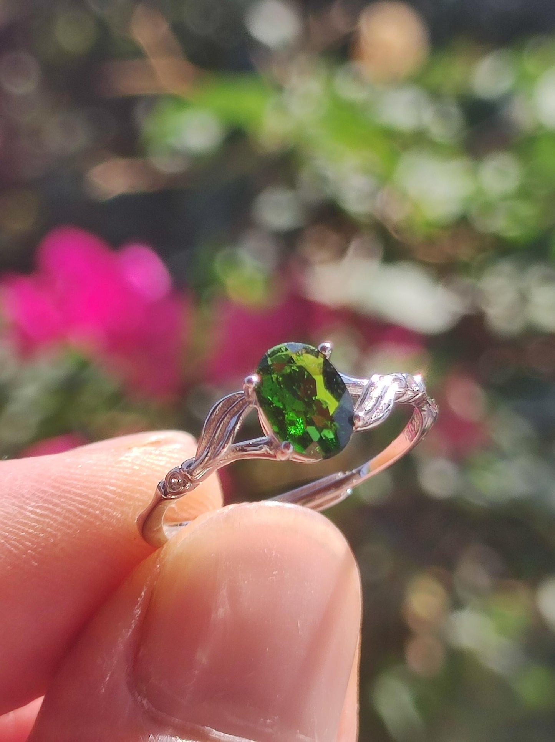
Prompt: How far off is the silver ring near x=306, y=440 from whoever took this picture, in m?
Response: 0.063

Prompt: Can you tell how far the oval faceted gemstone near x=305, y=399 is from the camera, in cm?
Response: 6.3

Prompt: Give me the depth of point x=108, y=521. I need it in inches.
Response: 2.7

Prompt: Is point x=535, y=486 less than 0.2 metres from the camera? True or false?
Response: true

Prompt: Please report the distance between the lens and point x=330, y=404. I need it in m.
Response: 0.064

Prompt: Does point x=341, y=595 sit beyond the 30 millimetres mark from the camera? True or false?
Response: true

